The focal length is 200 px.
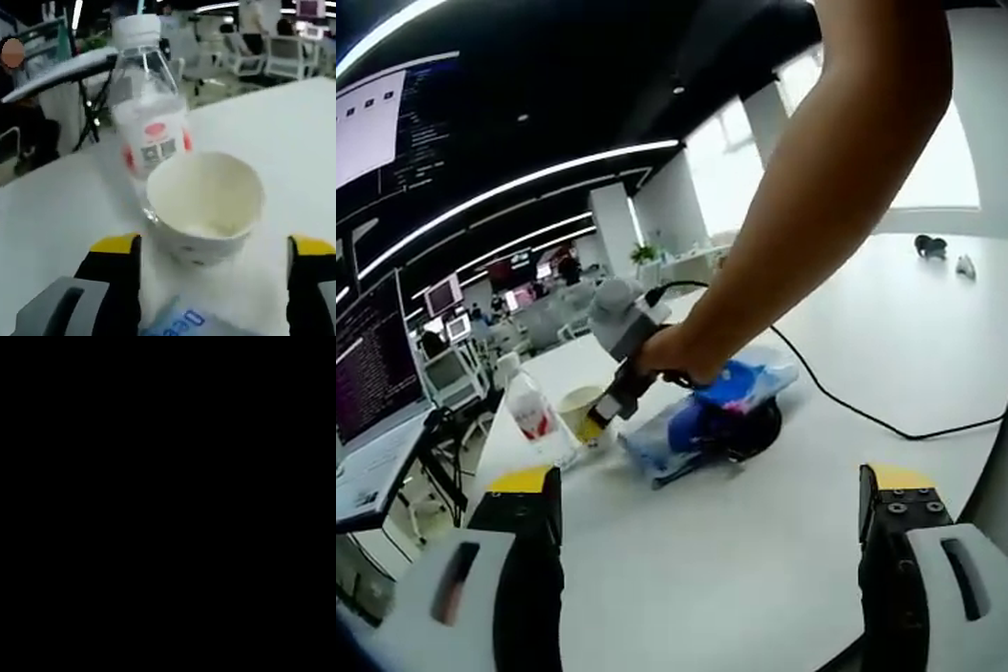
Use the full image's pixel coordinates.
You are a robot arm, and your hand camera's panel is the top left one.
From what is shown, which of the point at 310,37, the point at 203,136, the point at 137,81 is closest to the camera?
the point at 137,81

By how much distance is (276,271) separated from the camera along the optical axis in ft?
0.44

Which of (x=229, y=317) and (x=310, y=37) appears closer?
(x=229, y=317)

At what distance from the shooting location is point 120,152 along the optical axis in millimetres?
319

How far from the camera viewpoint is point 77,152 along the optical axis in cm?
34.0

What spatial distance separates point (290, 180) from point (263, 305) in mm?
153

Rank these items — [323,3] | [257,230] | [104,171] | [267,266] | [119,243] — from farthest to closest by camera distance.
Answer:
[323,3], [104,171], [257,230], [267,266], [119,243]

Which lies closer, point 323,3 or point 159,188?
point 159,188

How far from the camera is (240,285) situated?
0.14 meters

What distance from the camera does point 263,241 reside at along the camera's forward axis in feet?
0.53

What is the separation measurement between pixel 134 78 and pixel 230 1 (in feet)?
16.93

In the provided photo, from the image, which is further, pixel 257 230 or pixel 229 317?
pixel 257 230

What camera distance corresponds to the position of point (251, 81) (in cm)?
230.1

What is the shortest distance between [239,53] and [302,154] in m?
2.51

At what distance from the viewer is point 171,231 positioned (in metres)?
0.10

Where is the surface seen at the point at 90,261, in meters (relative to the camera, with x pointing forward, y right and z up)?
(0.080, -0.037, -0.042)

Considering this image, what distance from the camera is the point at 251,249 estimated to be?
0.16m

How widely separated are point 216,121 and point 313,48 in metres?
3.22

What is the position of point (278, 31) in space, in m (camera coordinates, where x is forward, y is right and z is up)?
(1.660, 1.177, 1.548)

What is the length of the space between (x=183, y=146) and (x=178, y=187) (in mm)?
30

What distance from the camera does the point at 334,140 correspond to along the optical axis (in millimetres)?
255

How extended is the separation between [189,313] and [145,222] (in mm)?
108

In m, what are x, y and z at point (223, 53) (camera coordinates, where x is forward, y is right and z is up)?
(2.385, 0.709, 1.579)
